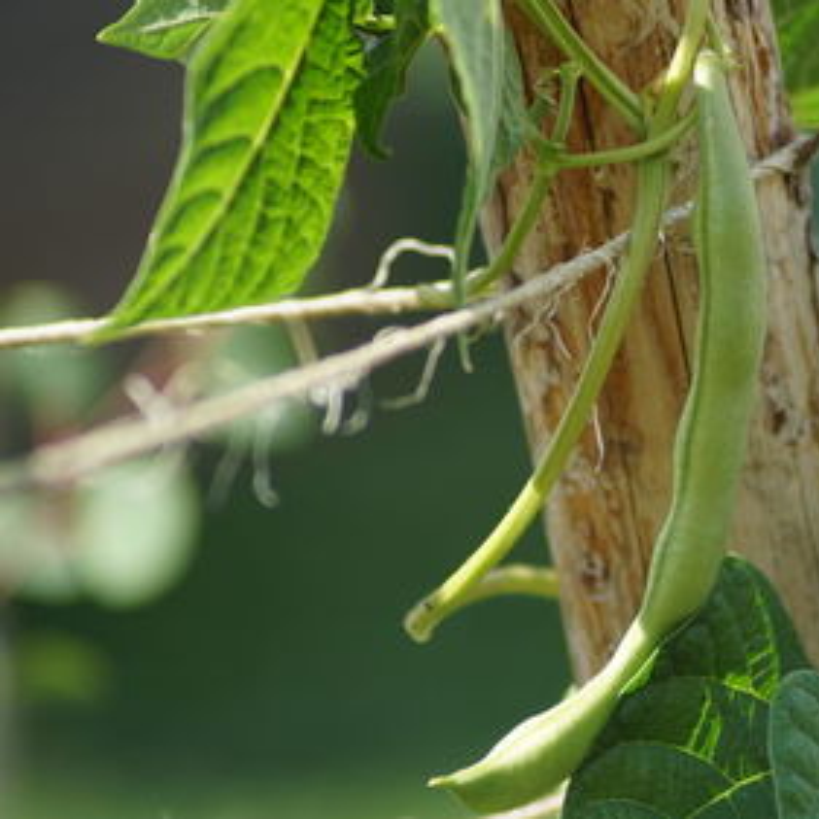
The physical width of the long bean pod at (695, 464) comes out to 10 mm.
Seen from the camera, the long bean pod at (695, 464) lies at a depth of 451 mm.
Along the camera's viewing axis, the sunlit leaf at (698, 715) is 460 mm out.
